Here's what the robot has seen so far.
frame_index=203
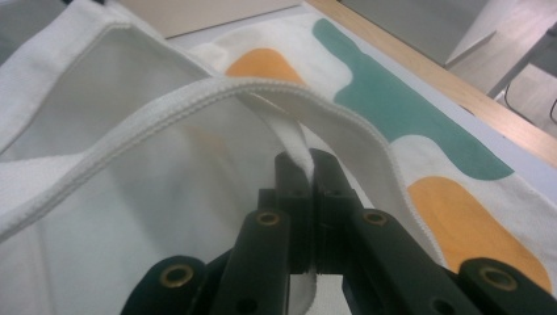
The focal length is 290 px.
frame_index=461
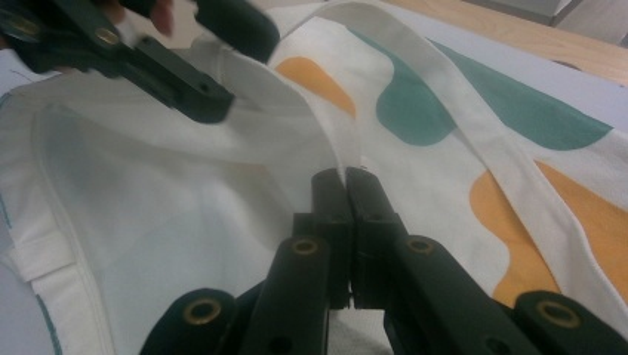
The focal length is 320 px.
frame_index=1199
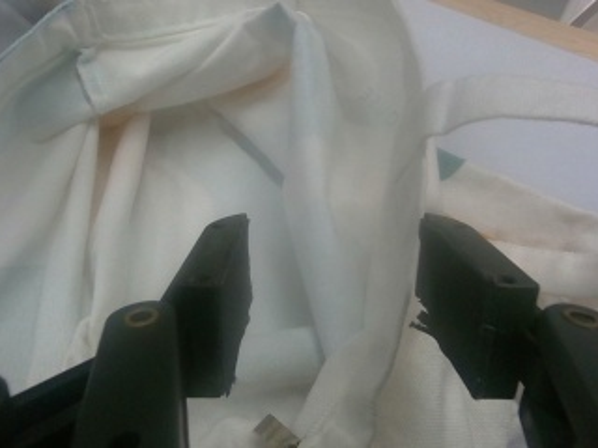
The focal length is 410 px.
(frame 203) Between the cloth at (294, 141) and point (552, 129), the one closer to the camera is the cloth at (294, 141).
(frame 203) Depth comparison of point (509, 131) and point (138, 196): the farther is point (509, 131).
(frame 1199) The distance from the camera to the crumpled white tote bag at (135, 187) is 8.7 inches.
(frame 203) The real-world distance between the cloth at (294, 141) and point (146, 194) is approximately 5.8 inches.
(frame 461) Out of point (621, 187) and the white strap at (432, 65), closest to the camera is point (621, 187).
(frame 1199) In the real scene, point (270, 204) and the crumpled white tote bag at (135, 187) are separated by 3.0 inches, point to point.
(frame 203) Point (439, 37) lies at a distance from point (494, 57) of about 21.8 inches.
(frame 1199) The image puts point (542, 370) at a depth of 2.5 inches.
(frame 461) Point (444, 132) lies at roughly 8.9 inches from the camera.
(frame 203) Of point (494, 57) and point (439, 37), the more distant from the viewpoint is point (494, 57).
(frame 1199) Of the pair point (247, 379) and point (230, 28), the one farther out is point (230, 28).
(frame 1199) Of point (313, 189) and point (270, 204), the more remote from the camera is point (270, 204).
